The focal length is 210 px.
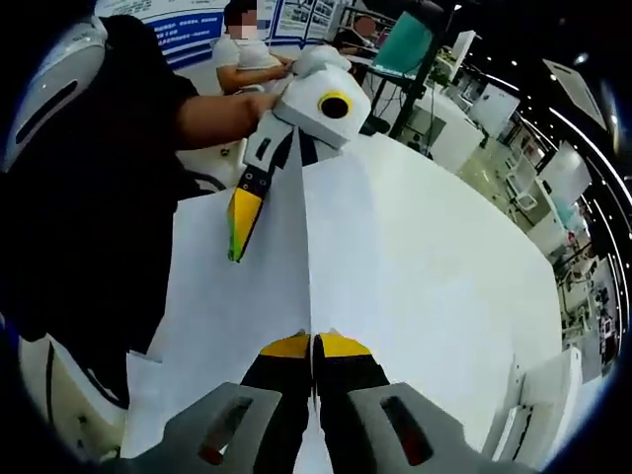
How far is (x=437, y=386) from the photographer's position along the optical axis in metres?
0.182

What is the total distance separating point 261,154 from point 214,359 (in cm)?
19.5

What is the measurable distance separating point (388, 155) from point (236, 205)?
37.8 centimetres

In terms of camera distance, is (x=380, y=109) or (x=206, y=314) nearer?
(x=206, y=314)

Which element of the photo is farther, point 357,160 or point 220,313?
point 357,160

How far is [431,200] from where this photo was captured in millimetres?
362

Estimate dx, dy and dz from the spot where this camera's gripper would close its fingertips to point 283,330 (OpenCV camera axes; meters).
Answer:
(-0.041, 0.032, 0.060)

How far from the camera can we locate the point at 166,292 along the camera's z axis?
0.590ft

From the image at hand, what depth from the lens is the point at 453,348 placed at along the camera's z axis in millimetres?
213

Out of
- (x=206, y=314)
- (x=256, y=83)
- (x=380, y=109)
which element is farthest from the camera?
(x=380, y=109)

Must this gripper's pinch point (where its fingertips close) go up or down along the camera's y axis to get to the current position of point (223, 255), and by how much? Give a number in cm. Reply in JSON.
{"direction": "up", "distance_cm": 3.9}

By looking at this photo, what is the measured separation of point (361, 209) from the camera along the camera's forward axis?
30.2 cm

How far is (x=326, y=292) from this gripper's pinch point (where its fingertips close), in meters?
0.096

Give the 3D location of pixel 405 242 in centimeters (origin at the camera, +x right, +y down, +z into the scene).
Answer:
(13.5, 0.3, 28.9)

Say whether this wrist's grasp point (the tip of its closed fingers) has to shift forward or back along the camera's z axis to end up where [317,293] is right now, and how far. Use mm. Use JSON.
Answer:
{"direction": "forward", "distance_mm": 94}

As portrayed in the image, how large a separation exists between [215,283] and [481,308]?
400 mm

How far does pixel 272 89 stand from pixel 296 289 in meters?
1.242

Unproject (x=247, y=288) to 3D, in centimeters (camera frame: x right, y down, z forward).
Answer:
(-6.8, 4.9, 20.0)

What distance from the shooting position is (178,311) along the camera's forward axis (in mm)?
173

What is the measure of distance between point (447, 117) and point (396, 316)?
1895 millimetres

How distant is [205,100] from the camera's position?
0.796ft

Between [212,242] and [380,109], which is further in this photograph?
[380,109]

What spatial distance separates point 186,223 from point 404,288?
0.291 metres

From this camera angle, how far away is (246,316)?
18.8 cm

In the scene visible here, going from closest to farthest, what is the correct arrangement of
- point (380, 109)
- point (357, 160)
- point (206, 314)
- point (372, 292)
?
point (206, 314), point (372, 292), point (357, 160), point (380, 109)

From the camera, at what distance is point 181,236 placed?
21.6 centimetres

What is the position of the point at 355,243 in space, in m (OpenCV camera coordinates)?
(0.054, 0.004, 0.268)
